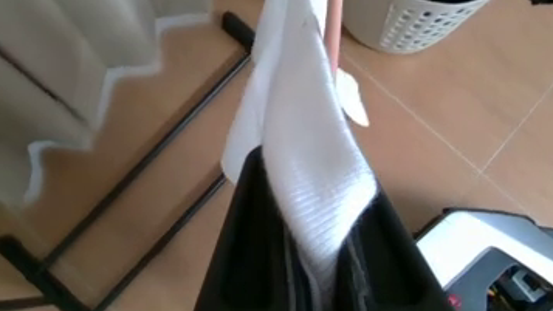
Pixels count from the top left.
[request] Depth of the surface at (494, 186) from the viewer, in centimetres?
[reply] Looks like 124.7 centimetres.
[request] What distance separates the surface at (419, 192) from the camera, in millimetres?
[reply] It's about 1239 millimetres away.
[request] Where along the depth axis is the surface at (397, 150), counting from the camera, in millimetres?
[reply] 1262 millimetres.
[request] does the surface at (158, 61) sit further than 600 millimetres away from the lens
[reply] yes
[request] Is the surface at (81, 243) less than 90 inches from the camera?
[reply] yes
